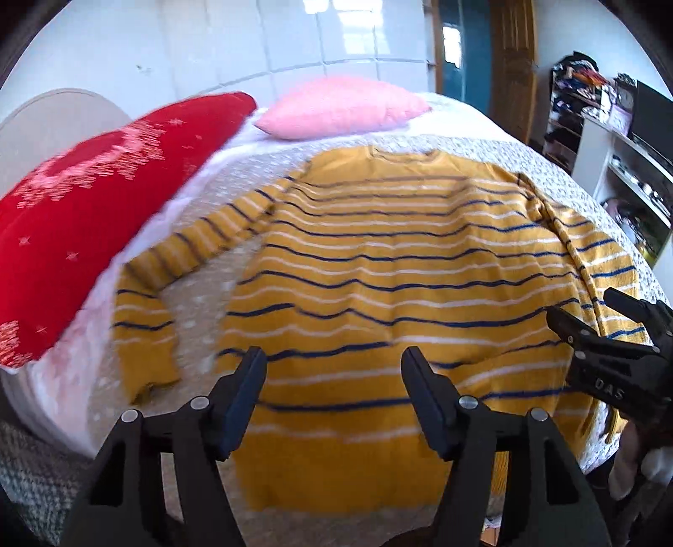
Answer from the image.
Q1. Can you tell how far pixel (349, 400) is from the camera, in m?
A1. Somewhere near 0.155 m.

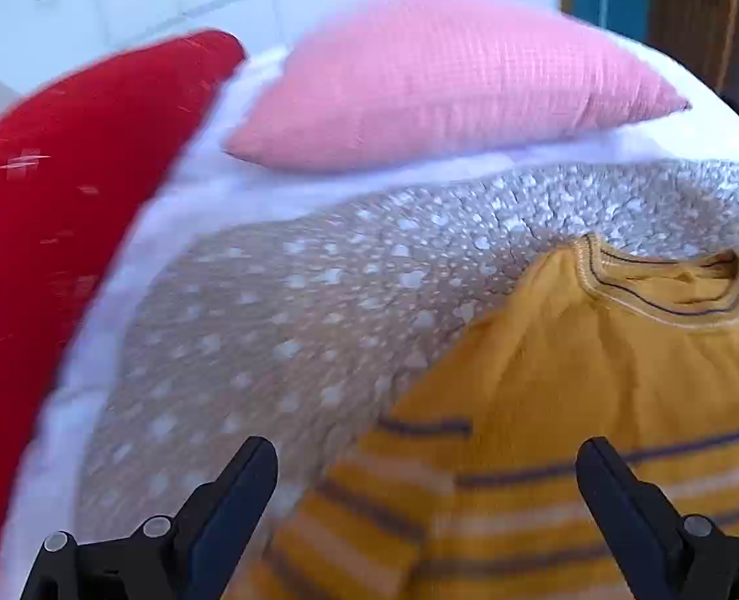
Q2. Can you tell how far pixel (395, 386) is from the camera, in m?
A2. Somewhere near 0.209 m.

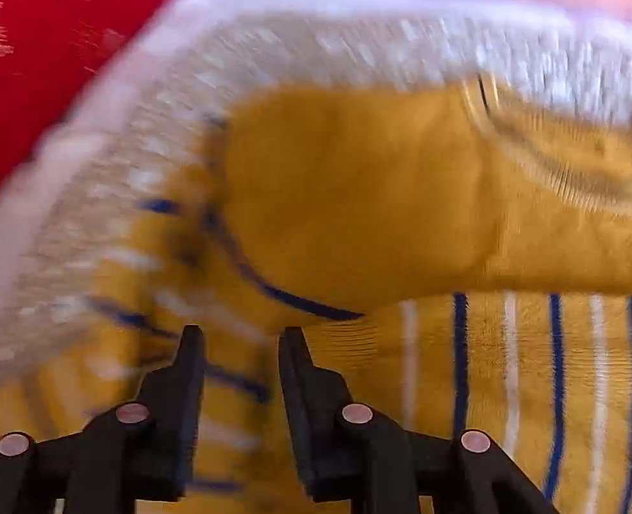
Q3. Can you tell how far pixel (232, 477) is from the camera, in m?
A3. Somewhere near 0.123 m.

